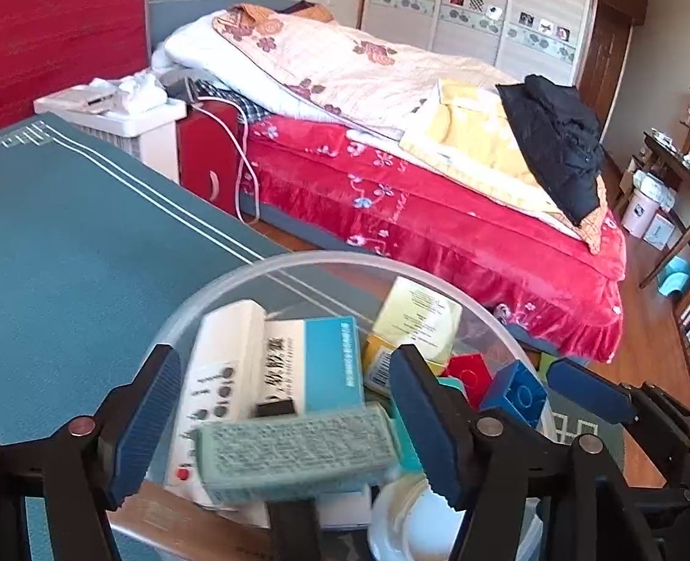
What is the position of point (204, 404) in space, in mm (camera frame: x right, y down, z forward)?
(-60, 56, 151)

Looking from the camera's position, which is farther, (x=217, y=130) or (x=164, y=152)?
(x=217, y=130)

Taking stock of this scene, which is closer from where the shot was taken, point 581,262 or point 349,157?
point 581,262

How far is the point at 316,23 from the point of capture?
1374 mm

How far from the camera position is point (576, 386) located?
0.172 metres

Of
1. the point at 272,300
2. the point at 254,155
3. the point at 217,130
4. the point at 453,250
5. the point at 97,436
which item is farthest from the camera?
the point at 254,155

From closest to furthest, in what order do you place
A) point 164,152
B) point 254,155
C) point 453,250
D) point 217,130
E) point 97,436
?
point 97,436, point 164,152, point 217,130, point 453,250, point 254,155

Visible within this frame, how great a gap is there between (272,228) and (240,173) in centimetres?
27.2

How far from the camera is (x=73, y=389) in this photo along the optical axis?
17.0cm

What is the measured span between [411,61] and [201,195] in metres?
1.074

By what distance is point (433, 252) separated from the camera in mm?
1218

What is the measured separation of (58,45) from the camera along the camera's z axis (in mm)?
802

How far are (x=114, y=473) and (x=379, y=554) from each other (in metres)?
0.135

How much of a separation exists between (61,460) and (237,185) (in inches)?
52.27

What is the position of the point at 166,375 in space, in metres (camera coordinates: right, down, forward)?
(-0.047, 0.026, 0.091)

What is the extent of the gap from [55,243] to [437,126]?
3.867ft

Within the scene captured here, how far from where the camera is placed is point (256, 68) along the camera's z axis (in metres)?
1.233

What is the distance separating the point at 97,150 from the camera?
354mm

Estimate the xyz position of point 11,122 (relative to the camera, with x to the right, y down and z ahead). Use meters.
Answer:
(-1.044, -0.498, 0.764)

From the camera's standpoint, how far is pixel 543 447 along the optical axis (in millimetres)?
73

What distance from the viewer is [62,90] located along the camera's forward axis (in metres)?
0.848

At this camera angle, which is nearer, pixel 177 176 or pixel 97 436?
pixel 97 436

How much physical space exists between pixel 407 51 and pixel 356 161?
77.2cm
